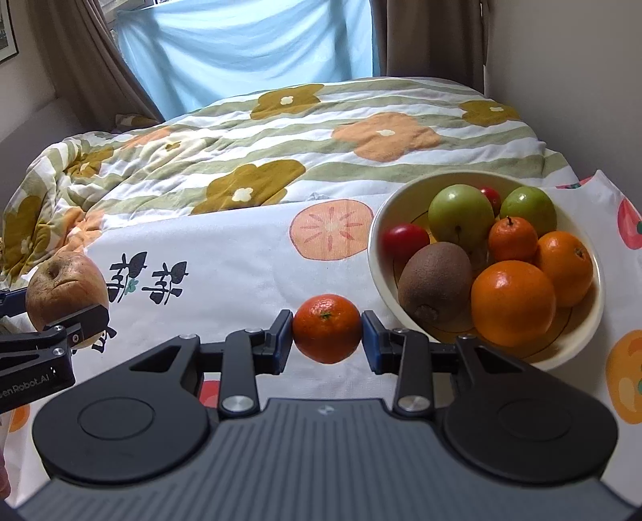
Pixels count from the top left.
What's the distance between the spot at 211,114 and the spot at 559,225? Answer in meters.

1.218 meters

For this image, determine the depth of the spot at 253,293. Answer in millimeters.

246 millimeters

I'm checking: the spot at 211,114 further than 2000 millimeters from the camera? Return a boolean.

false

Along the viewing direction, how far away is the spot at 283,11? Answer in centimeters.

110.4 centimeters

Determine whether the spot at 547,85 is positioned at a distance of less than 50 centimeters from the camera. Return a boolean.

false

